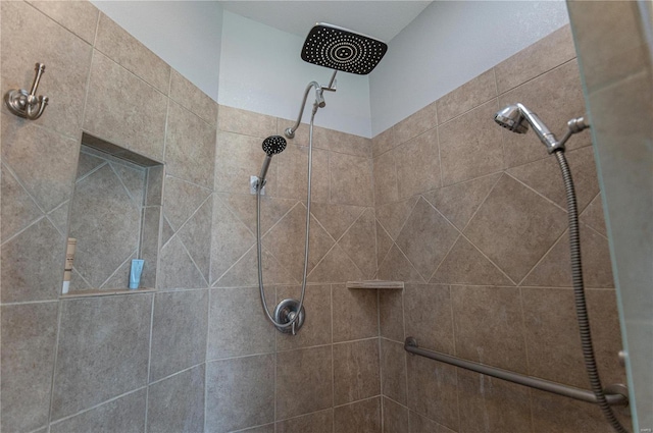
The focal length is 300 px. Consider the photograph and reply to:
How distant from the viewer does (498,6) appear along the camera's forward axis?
109 centimetres

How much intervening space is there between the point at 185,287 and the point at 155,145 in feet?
1.70

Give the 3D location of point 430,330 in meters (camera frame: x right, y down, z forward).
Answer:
(0.43, 0.48, 1.24)

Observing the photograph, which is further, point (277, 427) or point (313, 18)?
point (313, 18)

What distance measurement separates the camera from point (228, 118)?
134cm

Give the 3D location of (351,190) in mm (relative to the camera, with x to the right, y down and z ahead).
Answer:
(133, -142, 1579)

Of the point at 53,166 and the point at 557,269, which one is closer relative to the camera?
the point at 53,166

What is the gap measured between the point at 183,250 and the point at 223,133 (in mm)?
547

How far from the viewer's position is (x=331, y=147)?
1.56 metres

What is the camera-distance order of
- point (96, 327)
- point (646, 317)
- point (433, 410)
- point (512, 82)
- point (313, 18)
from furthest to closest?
point (313, 18)
point (433, 410)
point (512, 82)
point (96, 327)
point (646, 317)

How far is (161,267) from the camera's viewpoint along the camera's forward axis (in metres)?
1.01

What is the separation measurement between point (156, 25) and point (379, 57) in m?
0.79

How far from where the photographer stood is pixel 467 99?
117 cm

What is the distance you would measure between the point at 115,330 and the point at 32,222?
1.21 ft

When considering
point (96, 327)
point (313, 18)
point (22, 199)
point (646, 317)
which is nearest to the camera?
point (646, 317)

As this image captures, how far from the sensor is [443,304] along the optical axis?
3.92 ft

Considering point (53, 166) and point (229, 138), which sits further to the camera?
point (229, 138)

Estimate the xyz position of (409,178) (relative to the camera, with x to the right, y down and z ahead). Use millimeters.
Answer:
(396, -180, 1409)

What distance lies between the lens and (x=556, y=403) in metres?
0.85

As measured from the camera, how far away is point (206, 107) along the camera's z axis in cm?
126

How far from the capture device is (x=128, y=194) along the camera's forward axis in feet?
3.36

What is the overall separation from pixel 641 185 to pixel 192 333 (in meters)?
1.26

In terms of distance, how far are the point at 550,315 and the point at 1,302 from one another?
1362 millimetres
